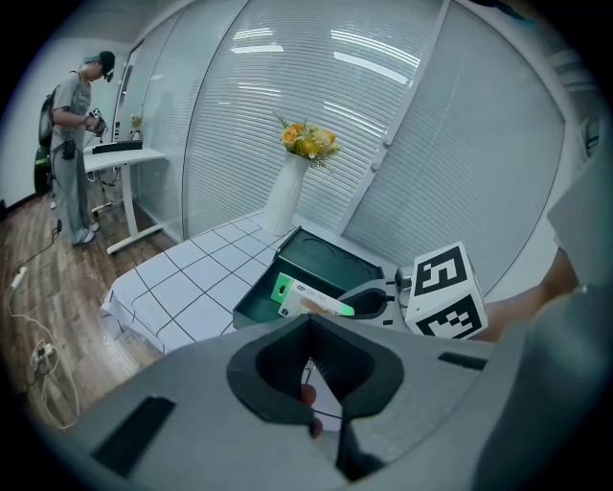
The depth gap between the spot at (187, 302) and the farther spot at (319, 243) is 18.2cm.
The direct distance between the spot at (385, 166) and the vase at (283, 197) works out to 43.6cm.
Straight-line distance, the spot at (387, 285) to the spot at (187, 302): 30.6cm.
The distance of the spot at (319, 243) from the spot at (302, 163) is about 21.1cm.
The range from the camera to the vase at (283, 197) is 38.4cm.
